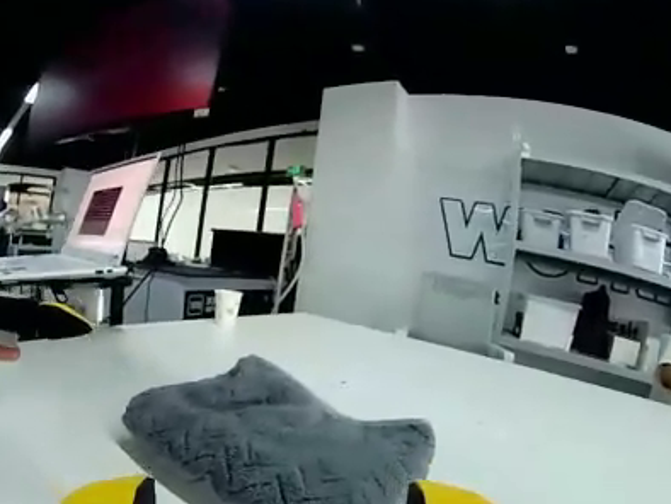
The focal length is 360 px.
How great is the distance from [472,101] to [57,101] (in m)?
2.91

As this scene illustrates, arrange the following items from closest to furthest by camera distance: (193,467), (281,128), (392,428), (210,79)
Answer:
(193,467) → (392,428) → (210,79) → (281,128)

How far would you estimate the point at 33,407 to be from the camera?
0.829ft

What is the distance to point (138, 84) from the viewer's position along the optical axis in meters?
0.59

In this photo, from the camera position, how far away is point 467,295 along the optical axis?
1.97 metres

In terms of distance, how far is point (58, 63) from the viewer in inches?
25.59

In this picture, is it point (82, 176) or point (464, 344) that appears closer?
point (464, 344)

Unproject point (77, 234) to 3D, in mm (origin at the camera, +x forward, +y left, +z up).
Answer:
(715, 617, 72)

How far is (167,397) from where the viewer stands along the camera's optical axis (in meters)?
0.28

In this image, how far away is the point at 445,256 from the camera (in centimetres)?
273.1

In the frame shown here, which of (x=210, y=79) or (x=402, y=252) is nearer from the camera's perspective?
(x=210, y=79)

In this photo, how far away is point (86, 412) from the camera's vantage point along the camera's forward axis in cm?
28.2

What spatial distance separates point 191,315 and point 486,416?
6.959ft

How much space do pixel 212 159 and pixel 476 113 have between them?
3.36 metres

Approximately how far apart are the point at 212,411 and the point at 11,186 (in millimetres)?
7011

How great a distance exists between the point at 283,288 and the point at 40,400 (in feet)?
8.68

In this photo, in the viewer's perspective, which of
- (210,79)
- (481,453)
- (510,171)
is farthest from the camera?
(510,171)

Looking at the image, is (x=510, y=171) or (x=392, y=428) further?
(x=510, y=171)

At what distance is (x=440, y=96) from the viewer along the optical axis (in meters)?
2.85

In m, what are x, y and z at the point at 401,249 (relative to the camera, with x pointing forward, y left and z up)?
(2.696, -0.495, 0.028)

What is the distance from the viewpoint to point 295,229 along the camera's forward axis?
113.58 inches

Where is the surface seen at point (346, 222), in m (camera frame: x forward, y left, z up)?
(2.856, -0.091, 0.237)

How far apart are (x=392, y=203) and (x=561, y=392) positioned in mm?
2127
